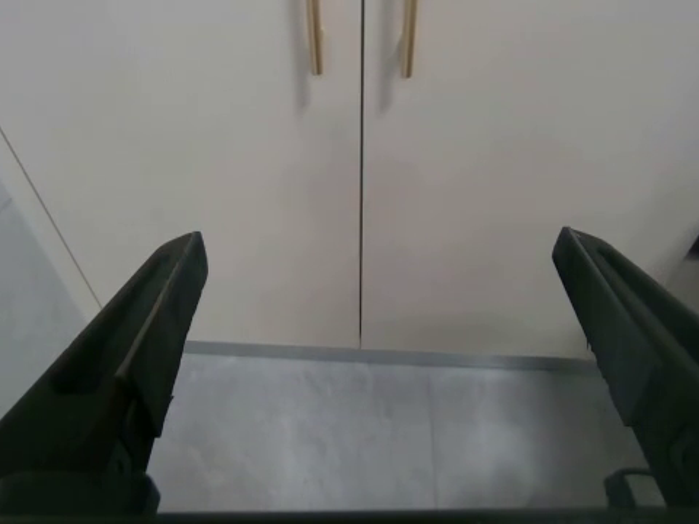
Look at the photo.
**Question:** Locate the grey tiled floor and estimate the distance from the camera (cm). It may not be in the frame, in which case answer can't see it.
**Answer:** (364,422), 75 cm

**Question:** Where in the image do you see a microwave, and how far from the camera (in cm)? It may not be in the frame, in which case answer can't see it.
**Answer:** can't see it

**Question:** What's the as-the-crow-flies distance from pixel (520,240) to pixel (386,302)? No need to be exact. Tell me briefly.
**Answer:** I get 19 cm.

